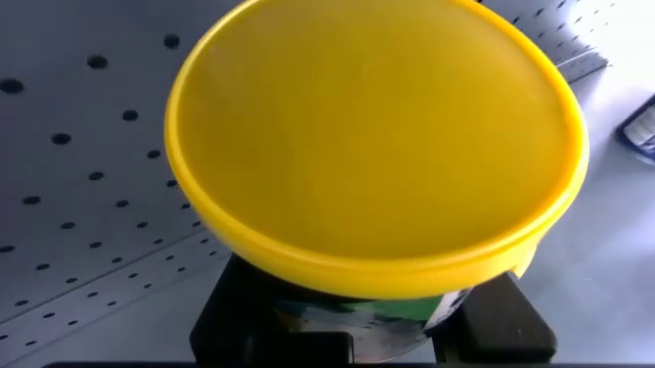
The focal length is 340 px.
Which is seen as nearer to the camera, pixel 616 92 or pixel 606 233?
pixel 606 233

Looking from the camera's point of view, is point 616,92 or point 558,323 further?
point 616,92

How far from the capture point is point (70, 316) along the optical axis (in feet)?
0.76

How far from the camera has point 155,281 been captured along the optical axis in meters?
0.25

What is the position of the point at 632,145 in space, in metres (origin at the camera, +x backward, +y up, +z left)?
(-0.342, 0.045, -0.311)

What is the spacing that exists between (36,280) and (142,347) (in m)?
0.08

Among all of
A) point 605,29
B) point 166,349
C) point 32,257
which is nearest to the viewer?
point 32,257

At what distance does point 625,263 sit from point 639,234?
1.53 inches

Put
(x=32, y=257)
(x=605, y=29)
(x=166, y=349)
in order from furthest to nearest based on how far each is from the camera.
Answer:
(x=605, y=29), (x=166, y=349), (x=32, y=257)

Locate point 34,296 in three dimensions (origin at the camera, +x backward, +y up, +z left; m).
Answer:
(-0.207, -0.068, 0.186)

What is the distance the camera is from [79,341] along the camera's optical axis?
237 millimetres

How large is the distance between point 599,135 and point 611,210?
10.3cm

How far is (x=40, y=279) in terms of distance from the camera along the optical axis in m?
0.20

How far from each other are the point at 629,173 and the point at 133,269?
46.9cm

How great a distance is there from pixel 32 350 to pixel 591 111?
58.0cm

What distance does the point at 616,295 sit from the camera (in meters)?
0.27

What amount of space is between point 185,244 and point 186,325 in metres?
0.06

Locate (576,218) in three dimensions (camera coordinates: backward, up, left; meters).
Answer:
(-0.310, -0.027, -0.231)

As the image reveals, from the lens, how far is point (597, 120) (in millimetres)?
385

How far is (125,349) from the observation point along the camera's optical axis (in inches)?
9.32

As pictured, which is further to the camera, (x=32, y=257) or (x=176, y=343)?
(x=176, y=343)

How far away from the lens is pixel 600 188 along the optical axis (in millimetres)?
331

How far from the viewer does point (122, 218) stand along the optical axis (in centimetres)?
19.7
